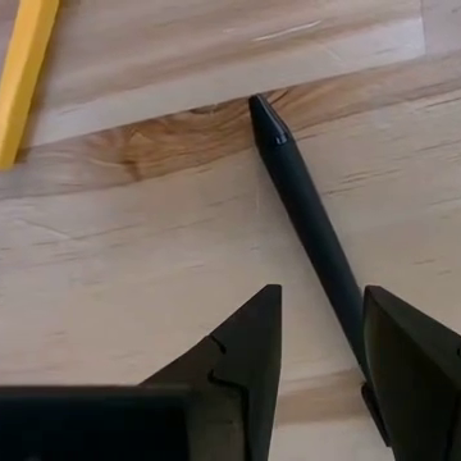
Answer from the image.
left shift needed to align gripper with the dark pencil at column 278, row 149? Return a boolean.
true
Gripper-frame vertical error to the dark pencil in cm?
3.9 cm up in the wrist view.
